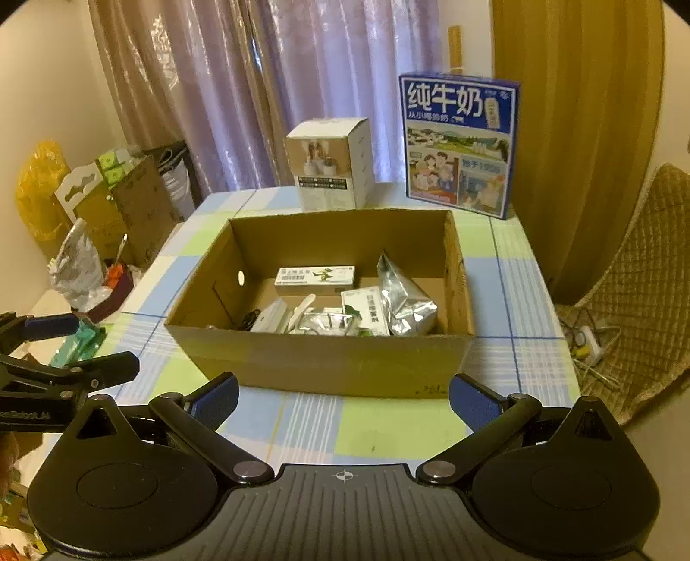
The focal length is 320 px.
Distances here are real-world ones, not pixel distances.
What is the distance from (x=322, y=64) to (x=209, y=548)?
4.077 ft

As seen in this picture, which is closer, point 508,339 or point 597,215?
point 508,339

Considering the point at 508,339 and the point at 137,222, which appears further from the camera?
the point at 137,222

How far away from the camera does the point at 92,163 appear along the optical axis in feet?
3.489

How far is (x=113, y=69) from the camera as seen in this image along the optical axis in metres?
1.028

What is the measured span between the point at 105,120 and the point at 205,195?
2.659 feet

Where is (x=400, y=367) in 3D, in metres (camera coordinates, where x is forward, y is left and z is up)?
(0.299, -0.053, -0.068)

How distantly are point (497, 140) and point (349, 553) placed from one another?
575mm

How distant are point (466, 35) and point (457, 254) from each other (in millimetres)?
679

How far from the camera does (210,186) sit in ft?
4.984

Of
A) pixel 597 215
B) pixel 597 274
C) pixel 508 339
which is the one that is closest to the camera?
pixel 508 339

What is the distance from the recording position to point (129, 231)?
100.3cm

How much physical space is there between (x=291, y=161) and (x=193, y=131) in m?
1.109

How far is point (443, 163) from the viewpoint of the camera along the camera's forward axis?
545 mm

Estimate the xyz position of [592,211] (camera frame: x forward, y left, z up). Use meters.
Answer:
(0.597, -0.604, 0.206)

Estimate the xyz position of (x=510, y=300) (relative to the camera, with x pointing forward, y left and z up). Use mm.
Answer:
(424, -240, -7)

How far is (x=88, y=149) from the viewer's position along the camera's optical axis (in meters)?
1.165

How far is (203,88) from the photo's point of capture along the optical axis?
1054 mm

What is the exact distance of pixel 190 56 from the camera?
3.036 feet

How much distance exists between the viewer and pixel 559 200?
619mm

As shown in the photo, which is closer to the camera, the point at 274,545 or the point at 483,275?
the point at 274,545

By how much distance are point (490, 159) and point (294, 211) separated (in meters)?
0.401

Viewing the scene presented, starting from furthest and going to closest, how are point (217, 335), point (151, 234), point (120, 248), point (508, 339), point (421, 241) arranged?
point (151, 234), point (120, 248), point (421, 241), point (508, 339), point (217, 335)
